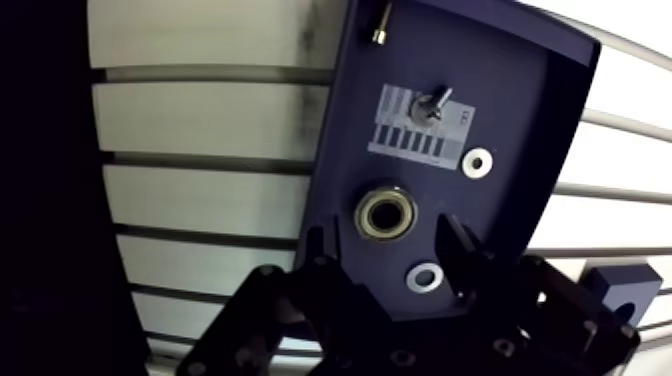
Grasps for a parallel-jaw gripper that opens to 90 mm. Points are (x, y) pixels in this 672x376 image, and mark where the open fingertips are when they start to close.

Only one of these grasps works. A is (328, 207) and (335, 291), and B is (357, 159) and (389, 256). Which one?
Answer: B

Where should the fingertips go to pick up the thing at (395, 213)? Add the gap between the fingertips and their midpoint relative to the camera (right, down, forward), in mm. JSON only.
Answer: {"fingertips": [[335, 222], [432, 194]], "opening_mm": 55, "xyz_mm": [34, 9, 206]}

